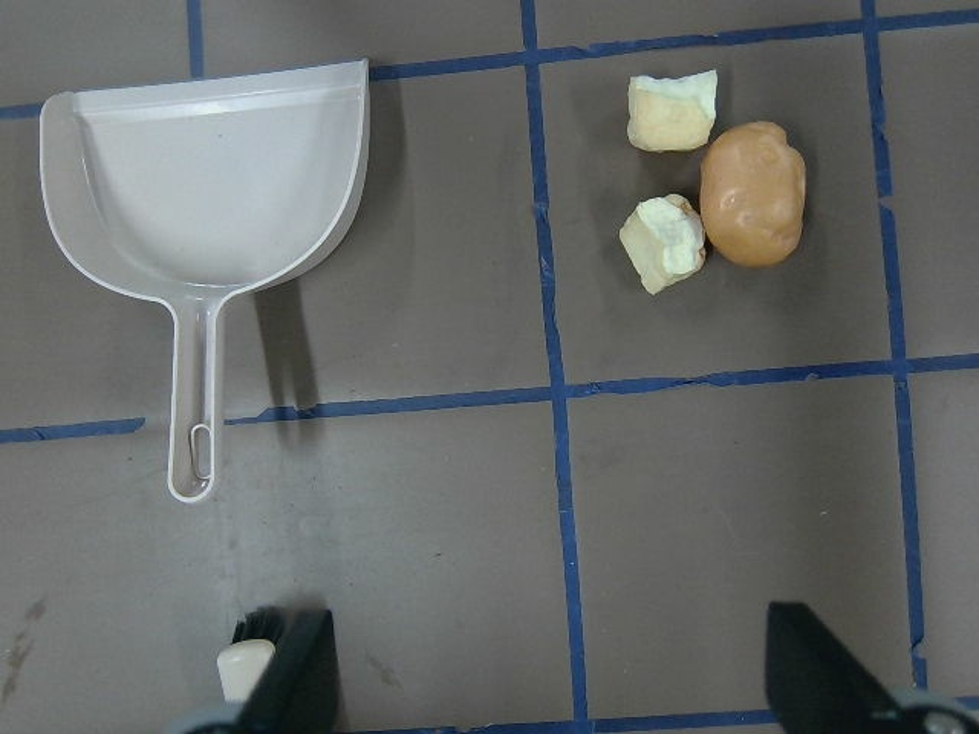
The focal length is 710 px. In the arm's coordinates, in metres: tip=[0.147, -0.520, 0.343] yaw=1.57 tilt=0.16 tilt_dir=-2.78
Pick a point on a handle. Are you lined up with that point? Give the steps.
Handle: pixel (195, 413)
Where the gripper would land: (539, 474)
Error right in the image ≈ -0.220 m
Error up in the image ≈ 0.047 m
Image right, in the arm's axes = (cos(yaw), sin(yaw)) = (cos(1.57), sin(1.57)) = (0.001, 1.000)
Image up, in the arm's axes = (-sin(yaw), cos(yaw)) = (-1.000, 0.001)
Move = error right · image right + error up · image up = -0.220 · (0.001, 1.000) + 0.047 · (-1.000, 0.001) = (-0.047, -0.220) m
Goal = tip + move = (0.147, -0.520) + (-0.047, -0.220) = (0.100, -0.740) m
Distance to move = √((-0.047)² + (-0.220)²) = 0.225 m
Lined up (within 0.02 m)? 0.225 ≥ 0.02, so no
